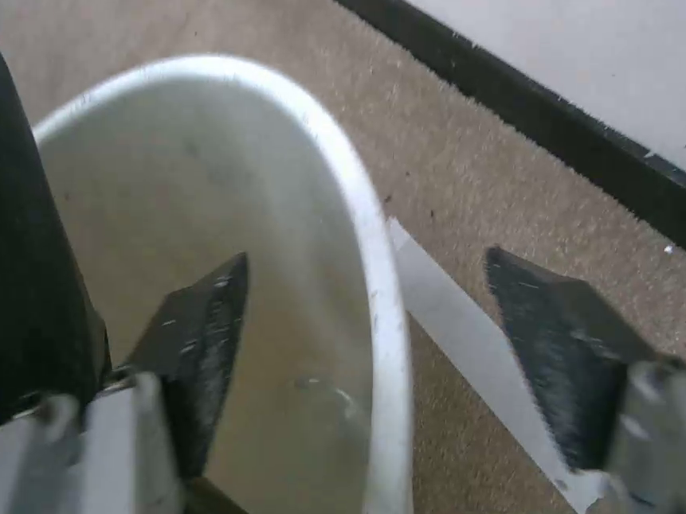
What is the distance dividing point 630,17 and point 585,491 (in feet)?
0.94

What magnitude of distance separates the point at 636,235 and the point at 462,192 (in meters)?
0.17

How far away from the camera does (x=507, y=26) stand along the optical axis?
1.328 feet

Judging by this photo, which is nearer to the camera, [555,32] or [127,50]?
[555,32]

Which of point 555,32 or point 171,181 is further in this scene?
point 555,32

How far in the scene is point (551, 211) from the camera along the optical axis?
41.1 cm

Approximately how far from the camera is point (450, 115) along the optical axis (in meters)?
0.49

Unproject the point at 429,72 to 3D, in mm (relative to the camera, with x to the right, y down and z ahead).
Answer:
(118, -189, 529)

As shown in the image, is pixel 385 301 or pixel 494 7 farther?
pixel 494 7

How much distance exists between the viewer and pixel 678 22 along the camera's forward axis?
11.15 inches

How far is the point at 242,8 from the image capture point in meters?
0.71

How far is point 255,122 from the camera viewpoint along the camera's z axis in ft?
0.62

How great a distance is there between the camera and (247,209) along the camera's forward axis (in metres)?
0.23

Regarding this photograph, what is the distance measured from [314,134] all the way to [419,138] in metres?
0.36

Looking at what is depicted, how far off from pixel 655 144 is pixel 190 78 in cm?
38.5

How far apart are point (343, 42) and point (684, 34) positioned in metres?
0.42

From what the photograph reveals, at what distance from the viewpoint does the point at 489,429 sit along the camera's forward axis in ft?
1.14

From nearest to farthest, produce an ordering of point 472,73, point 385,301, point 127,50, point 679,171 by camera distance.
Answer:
point 385,301
point 679,171
point 472,73
point 127,50

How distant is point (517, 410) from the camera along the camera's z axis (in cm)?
34.5

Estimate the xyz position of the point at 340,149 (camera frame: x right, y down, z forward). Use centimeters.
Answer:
(-0.1, -3.2, 15.4)

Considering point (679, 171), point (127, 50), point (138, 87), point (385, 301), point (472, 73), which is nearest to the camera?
point (385, 301)

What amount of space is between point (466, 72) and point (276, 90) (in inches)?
14.85

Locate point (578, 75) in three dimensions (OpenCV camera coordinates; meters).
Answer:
(0.224, -0.130, 0.369)
